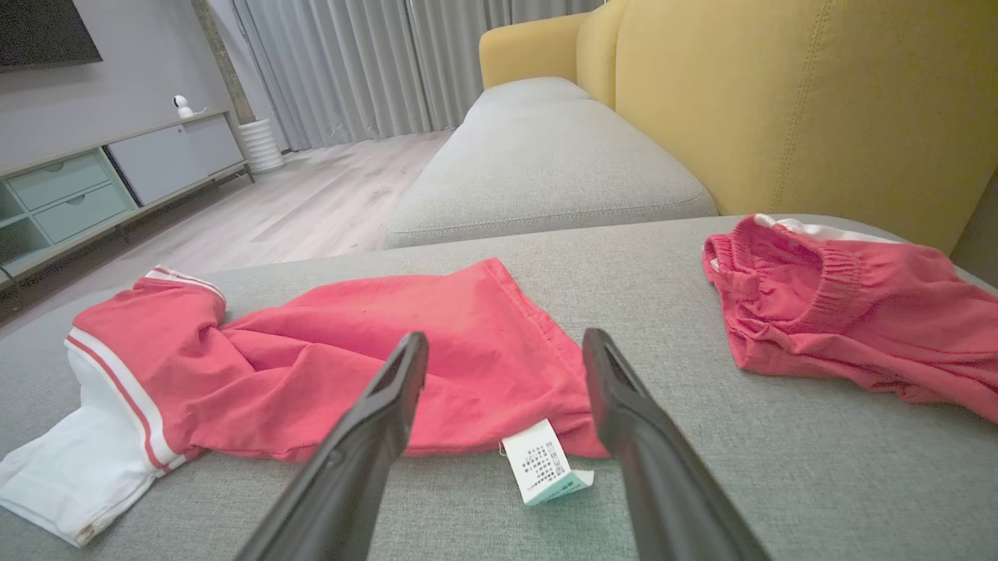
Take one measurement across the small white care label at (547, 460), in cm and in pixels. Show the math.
Physical span ≈ 3.5 cm
Opposite edges: (534, 424), (561, 496)
Span in pixels = √((561 - 534)² + (496 - 424)²) = 77 px
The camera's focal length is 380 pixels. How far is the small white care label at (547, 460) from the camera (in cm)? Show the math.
Depth = focal length × physical span / span in pixels = 380 × 3.5 / 77 = 17.3 cm
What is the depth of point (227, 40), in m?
2.93
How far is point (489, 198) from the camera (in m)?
0.63
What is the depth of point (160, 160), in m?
2.02
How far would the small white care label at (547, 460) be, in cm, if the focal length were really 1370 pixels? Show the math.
Depth = focal length × physical span / span in pixels = 1370 × 3.5 / 77 = 62.3 cm
